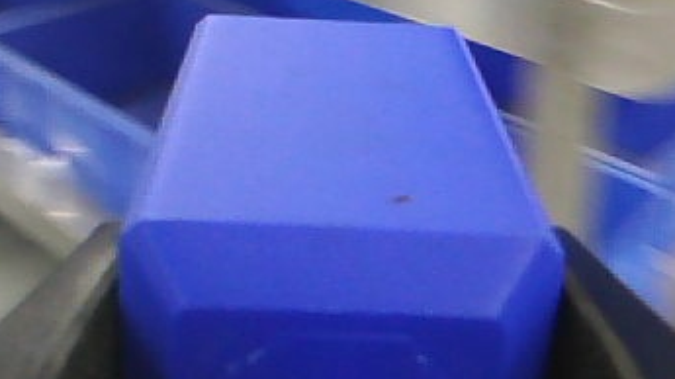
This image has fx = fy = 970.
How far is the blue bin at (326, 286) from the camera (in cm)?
9.7
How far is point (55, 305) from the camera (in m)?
0.095
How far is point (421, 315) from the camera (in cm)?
9.0
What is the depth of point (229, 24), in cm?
16.7
